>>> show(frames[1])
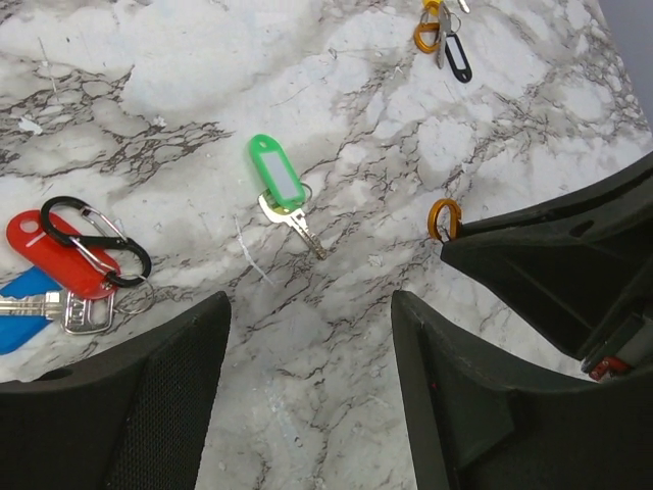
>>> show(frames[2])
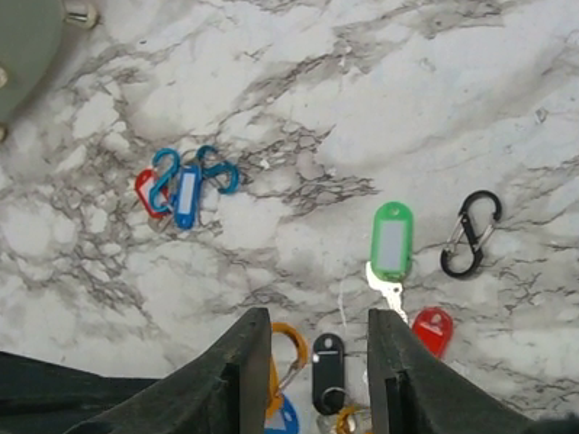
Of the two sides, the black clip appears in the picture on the right.
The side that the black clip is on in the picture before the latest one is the left.
